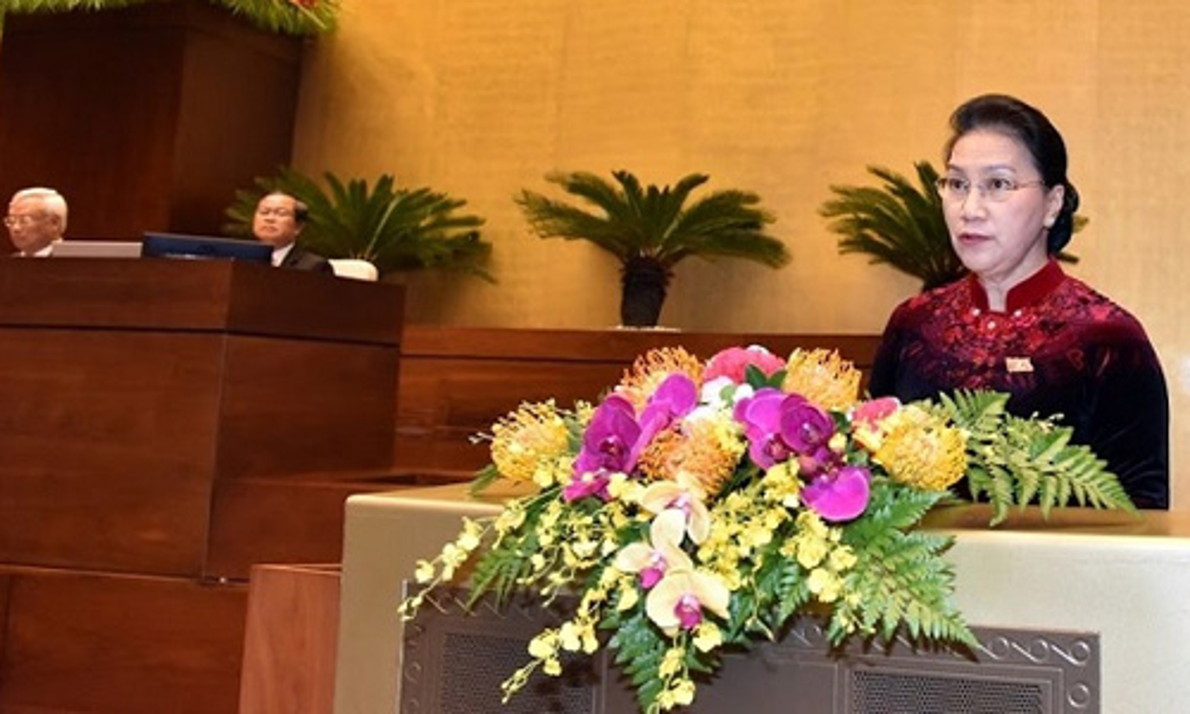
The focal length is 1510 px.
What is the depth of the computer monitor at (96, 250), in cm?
427.3
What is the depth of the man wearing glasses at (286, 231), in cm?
538.3
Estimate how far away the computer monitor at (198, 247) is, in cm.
405.9
